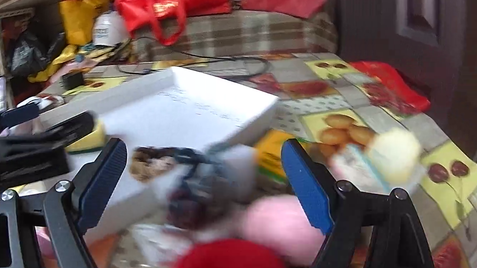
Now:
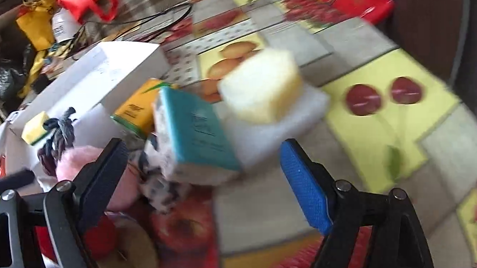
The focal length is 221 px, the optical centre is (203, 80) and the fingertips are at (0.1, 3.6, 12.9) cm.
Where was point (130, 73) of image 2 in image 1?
[257, 118]
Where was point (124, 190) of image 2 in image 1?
[312, 242]
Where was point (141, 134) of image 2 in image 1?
[285, 186]
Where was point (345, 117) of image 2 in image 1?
[431, 183]
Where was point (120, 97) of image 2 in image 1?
[248, 142]
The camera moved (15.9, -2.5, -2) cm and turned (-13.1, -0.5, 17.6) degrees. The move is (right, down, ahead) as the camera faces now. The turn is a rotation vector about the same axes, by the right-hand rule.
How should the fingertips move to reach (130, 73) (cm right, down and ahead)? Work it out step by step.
Same point in image 1: (257, 118)
Lens distortion: small
Without the rotation = (257, 118) rotated by (13.1, 0.5, -17.6) degrees = (260, 50)
Shift in x = 260 − 130 = 130 px
Pixels from centre = 260 − 203 = 57 px
Depth = (focal length × move right − pixels from centre × move ahead) ÷ shift = (221 × 15.9 − 57 × (-2)) ÷ 130 = (3513.9 − (-114)) ÷ 130 = 3627.9 ÷ 130 = 27.9 cm
Right of the camera ≈ -9.6 cm
Down from the camera ≈ -0.9 cm
From the fingertips = (right, down, depth) − fingertips = (-9.6, -0.9, 27.9) − (0.1, 3.6, 12.9) = (-9.7, -4.5, 15.0) cm
Would closing now pinch that exact spot? no
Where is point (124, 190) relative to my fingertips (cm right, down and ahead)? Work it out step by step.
Same point in image 1: (312, 242)
Lens distortion: too large to triangulate
Estimated depth ≈ 13.4 cm
Right of the camera ≈ -5.5 cm
Down from the camera ≈ 7.7 cm
From the fingertips = (right, down, depth) − fingertips = (-5.5, 7.7, 13.4) − (0.1, 3.6, 12.9) = (-5.6, 4.1, 0.5) cm
Would closing now pinch that exact spot? no
